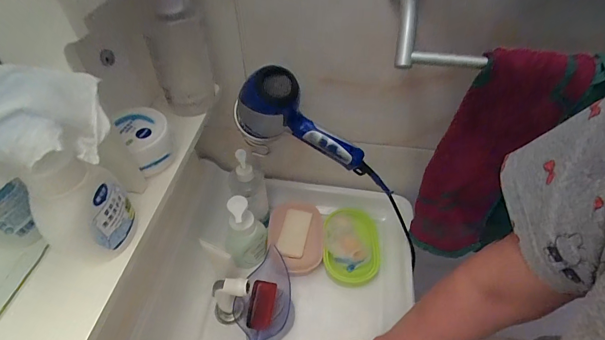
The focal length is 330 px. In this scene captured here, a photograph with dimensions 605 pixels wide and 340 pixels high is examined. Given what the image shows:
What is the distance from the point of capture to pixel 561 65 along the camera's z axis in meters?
0.35

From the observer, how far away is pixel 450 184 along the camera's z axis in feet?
1.60

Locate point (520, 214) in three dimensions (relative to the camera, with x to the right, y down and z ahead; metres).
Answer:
(0.208, 0.042, 0.318)

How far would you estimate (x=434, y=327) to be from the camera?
0.42 metres

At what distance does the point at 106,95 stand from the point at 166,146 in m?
0.10

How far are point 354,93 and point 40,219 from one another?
46.2cm

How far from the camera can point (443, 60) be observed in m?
0.36

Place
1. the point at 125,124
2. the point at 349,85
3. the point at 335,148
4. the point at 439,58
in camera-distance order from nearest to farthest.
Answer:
the point at 439,58
the point at 125,124
the point at 335,148
the point at 349,85

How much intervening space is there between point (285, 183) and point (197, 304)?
309mm

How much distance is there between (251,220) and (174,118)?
0.705 ft

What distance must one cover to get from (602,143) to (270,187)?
569mm

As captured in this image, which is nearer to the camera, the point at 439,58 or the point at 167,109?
the point at 439,58

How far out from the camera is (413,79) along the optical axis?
514 mm

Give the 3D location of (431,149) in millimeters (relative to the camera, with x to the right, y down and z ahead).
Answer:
(247, -39, 639)

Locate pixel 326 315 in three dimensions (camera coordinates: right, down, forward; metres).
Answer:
(0.044, 0.263, 0.603)

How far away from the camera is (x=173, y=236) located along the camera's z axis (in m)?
0.70

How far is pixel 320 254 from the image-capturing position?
632 millimetres

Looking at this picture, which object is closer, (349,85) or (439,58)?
(439,58)

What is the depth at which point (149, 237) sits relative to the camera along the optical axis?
0.67m

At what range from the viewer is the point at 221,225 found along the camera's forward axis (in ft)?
2.52

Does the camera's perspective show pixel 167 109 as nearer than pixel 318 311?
Yes

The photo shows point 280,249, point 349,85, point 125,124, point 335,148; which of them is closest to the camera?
point 125,124

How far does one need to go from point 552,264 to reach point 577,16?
362 millimetres
